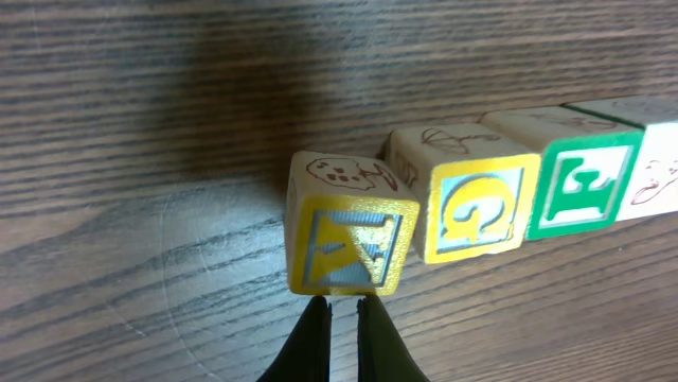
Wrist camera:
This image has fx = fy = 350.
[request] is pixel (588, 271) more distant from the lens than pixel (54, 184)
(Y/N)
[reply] Y
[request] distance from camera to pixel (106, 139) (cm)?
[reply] Depth: 9.3 centimetres.
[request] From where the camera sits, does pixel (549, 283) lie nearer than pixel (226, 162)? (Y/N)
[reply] N
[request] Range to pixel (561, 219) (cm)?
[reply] 9.6 centimetres.
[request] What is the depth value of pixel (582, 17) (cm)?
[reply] About 10.4 centimetres from the camera.
